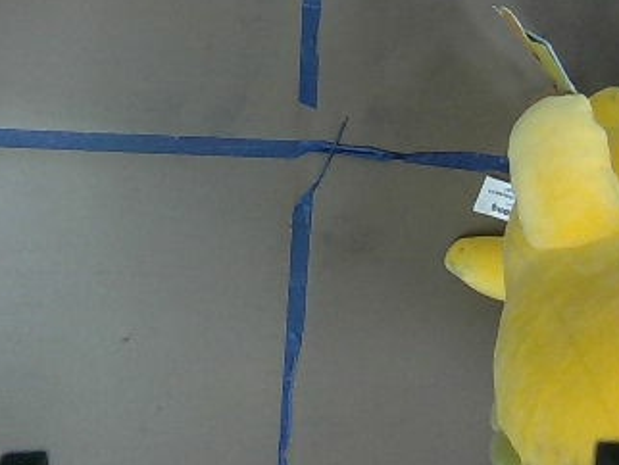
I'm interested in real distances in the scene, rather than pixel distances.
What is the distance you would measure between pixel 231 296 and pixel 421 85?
0.502ft

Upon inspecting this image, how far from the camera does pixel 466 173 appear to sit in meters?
0.486

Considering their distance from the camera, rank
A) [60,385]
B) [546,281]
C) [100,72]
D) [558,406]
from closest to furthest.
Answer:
[558,406]
[546,281]
[100,72]
[60,385]

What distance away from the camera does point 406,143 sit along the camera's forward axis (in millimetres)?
480

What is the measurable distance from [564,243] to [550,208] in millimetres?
14

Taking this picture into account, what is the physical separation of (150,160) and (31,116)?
6.7 centimetres

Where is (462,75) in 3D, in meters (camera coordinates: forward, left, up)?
(0.475, -0.081, 0.083)

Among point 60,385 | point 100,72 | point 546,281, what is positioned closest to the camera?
point 546,281

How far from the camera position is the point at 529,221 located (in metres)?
0.358

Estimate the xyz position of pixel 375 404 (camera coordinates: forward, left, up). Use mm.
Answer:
(507, -36, -94)

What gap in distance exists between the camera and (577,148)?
350 mm

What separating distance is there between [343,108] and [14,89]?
0.573ft

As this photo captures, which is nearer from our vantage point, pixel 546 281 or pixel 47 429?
pixel 546 281

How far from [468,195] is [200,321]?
0.525ft

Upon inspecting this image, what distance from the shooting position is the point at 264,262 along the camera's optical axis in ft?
1.596

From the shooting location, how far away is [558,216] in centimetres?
34.8

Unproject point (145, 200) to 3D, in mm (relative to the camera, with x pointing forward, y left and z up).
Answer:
(475, 88, 17)

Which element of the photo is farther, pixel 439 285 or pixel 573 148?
pixel 439 285

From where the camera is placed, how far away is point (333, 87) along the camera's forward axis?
471mm

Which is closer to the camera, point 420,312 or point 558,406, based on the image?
point 558,406

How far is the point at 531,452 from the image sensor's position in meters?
0.320

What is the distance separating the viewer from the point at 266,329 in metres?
0.494

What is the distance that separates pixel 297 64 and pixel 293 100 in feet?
0.064
